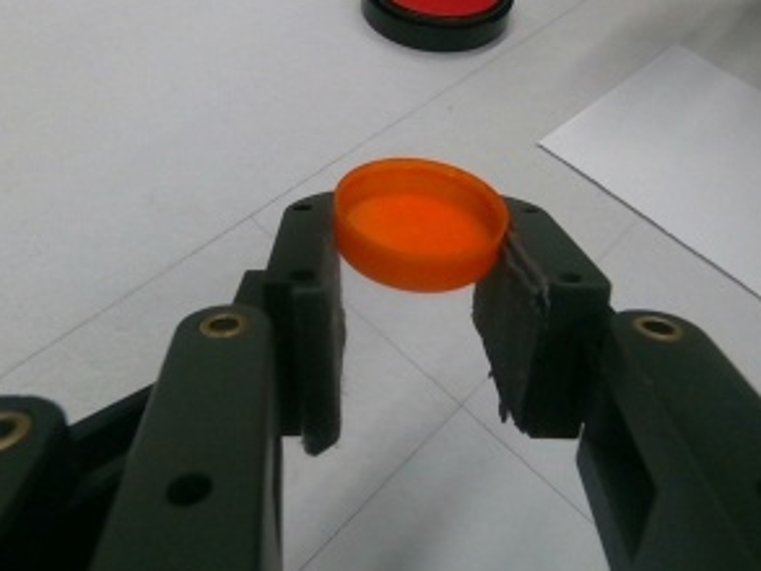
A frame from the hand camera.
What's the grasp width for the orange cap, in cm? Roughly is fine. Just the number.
3
